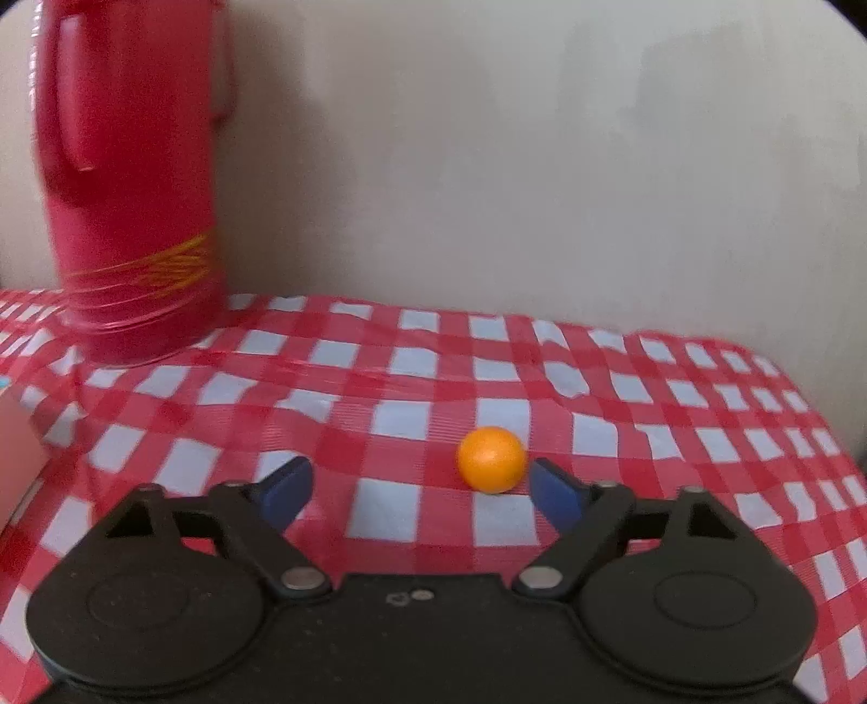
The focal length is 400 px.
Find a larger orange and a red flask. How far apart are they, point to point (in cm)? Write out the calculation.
Larger orange: at (492, 458), depth ≈ 17.8 cm
Red flask: at (149, 177), depth ≈ 19.1 cm
Offset in the image plane ≈ 26.2 cm
Depth offset = 19.1 - 17.8 = 1.3 cm
Straight-line distance = √(offset in the image plane² + depth offset²) = √(26.2² + 1.3²) = 26.2 cm
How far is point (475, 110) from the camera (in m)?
0.27
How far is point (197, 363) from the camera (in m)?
0.25
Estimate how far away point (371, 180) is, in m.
0.31
